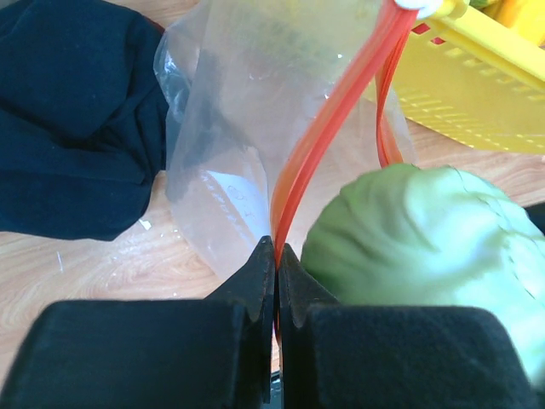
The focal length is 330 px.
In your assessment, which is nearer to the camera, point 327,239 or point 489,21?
point 327,239

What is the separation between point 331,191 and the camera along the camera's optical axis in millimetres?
415

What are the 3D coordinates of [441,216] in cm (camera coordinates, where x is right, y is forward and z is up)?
(5.2, 10.4, -0.3)

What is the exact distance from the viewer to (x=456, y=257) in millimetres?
98

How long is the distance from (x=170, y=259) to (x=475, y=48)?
1.099ft

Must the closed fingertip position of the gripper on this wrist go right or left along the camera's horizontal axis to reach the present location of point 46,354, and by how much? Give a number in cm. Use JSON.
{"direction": "left", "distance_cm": 2.1}

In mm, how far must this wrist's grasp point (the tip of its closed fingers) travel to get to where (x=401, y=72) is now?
193

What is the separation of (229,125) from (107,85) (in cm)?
12.2

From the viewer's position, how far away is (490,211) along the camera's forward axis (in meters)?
0.10

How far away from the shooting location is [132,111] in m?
0.30

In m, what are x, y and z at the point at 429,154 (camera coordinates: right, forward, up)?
(0.204, 0.445, 0.071)

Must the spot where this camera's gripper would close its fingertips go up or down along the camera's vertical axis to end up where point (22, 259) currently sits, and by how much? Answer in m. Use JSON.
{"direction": "down", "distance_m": 0.035}

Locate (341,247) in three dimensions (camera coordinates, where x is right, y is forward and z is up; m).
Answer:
(0.023, 0.120, -0.014)

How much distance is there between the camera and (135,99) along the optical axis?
29.4cm

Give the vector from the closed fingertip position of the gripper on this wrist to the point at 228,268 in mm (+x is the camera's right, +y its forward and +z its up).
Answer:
(-57, 242, -53)

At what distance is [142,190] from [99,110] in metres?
0.08

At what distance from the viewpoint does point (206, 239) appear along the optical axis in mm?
380

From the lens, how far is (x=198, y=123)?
338 mm

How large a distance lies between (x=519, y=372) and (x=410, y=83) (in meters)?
0.28

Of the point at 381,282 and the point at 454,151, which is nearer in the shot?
the point at 381,282

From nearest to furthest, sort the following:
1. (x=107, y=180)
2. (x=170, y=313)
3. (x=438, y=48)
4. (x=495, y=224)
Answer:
(x=170, y=313) → (x=495, y=224) → (x=438, y=48) → (x=107, y=180)

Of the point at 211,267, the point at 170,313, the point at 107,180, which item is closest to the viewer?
the point at 170,313

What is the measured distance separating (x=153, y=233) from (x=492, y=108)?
34.2 cm

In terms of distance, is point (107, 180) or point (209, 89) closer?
point (107, 180)

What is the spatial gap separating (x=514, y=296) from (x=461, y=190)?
3.6cm

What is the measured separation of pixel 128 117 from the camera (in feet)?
0.97

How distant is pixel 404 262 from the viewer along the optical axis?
0.342 ft
